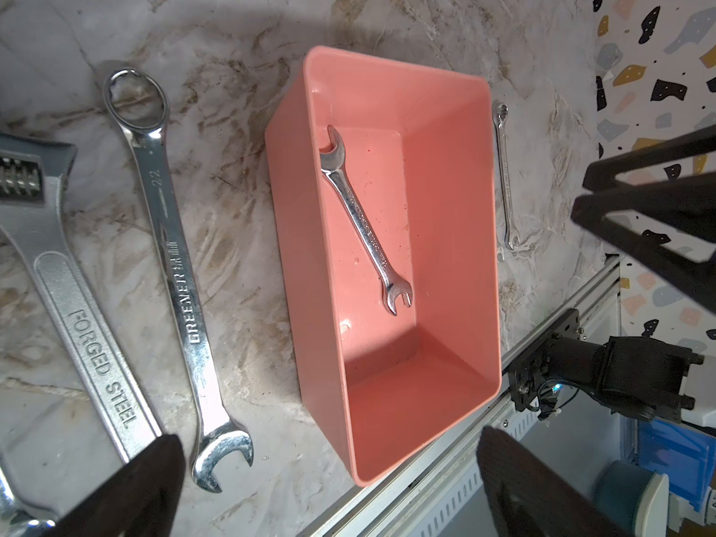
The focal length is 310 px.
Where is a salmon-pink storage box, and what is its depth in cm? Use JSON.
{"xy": [396, 376], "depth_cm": 29.2}
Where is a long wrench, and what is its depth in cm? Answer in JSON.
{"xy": [9, 173], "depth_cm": 14.9}
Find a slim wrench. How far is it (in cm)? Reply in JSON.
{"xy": [500, 109], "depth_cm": 37.8}
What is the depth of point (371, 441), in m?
0.224
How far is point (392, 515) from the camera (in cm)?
32.4
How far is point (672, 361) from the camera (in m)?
0.350
